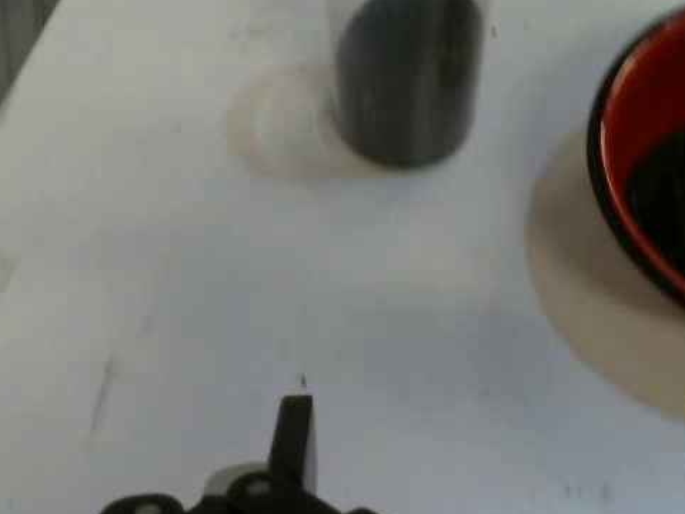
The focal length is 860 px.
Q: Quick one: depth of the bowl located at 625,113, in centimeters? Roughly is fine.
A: About 34 centimeters.
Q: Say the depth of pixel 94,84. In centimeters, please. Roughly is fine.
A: About 43 centimeters.
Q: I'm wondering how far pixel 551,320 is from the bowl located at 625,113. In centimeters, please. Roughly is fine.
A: About 9 centimeters.
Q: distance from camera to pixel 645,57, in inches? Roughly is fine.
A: About 13 inches.
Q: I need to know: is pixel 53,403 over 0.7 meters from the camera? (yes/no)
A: No.
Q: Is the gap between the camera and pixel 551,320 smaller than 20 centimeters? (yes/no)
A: No.
